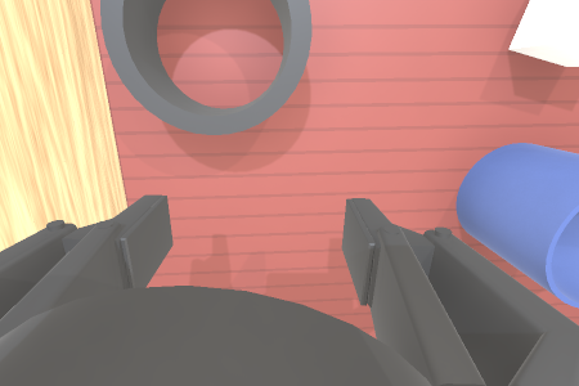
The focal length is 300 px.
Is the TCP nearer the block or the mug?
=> If you compare the block and the mug, the one nearest the gripper jaws is the mug.
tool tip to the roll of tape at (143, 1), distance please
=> The roll of tape is located 4.9 inches from the end effector's fingertips.
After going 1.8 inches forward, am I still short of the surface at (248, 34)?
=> yes
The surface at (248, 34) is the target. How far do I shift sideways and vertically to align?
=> You point straight at the surface at (248, 34) after moving 0.4 inches to the left and 3.1 inches up.
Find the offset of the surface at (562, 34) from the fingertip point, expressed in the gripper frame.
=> The move that takes the tool tip to the surface at (562, 34), in its own frame, is 6.2 inches to the right, 3.0 inches up and 2.7 inches forward.
